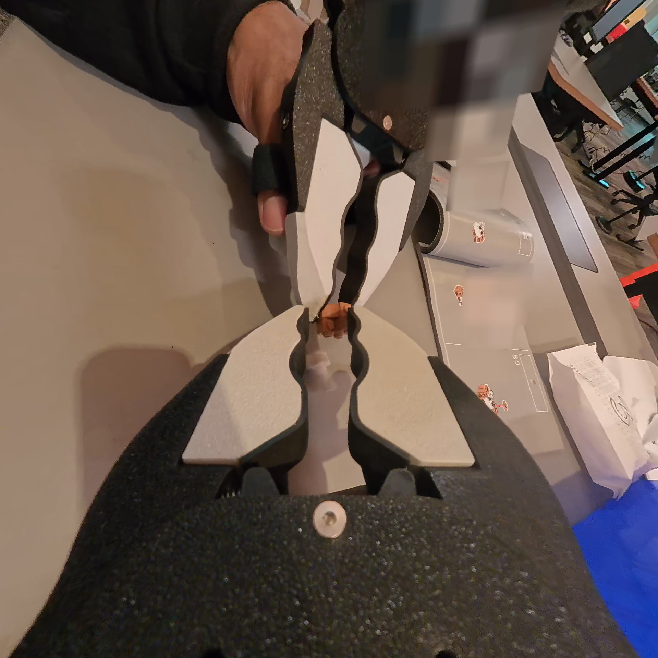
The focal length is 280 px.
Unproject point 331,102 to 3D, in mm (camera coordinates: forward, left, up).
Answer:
(121, -1, 99)

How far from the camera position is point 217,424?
70 mm

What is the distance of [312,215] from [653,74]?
591.0 cm

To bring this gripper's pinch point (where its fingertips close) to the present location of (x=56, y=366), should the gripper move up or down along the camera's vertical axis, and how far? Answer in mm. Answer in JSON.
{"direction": "down", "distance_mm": 27}

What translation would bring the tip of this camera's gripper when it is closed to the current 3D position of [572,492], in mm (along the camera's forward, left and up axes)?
(96, -212, -152)

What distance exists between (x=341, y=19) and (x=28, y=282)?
0.19 metres

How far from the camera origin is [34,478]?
0.375ft

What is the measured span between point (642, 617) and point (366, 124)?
262 mm

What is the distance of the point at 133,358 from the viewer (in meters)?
0.14

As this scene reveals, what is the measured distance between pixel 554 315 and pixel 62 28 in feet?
1.65

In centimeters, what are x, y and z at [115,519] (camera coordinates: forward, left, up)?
(5.2, 4.0, -3.6)

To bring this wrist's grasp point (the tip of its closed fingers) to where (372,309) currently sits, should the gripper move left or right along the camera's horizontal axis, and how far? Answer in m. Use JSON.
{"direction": "right", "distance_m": 0.035}

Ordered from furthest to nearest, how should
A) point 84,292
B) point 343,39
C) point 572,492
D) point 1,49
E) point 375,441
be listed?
point 572,492, point 1,49, point 84,292, point 343,39, point 375,441

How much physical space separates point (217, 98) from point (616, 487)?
1.409 feet

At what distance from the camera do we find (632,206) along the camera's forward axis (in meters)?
3.84

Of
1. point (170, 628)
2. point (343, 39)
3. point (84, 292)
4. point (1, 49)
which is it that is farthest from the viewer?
point (1, 49)

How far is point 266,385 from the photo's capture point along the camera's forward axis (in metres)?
0.08

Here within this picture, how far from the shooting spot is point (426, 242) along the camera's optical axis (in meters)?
0.28

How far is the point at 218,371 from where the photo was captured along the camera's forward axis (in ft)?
0.28

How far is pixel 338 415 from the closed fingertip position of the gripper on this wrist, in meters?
0.07

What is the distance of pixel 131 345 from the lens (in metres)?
0.15

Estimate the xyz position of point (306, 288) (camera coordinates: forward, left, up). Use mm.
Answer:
(141, 12, 21)

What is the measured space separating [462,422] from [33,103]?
0.29m

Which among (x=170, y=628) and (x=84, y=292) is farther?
(x=84, y=292)

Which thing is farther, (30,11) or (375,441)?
(30,11)

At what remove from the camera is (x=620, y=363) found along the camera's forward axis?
1.153ft
